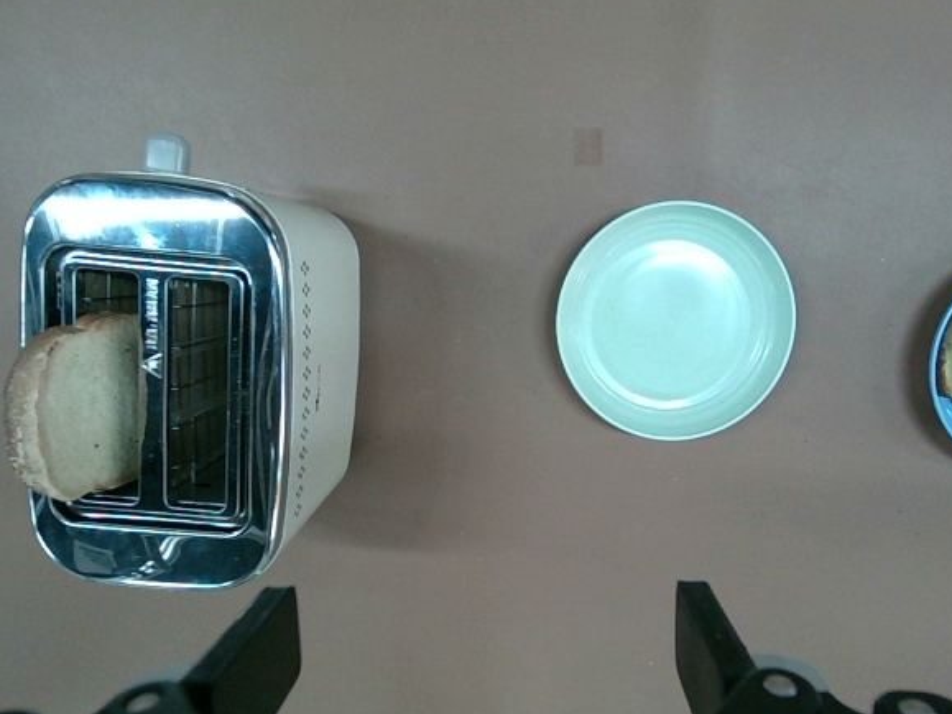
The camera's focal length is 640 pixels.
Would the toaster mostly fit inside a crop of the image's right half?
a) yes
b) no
b
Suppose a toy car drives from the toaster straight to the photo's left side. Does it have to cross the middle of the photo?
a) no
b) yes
a
